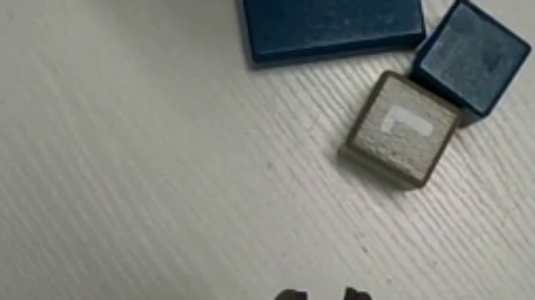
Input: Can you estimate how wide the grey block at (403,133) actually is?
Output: Roughly 2.8 cm
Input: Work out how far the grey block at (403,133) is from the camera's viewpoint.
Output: Roughly 26.4 cm
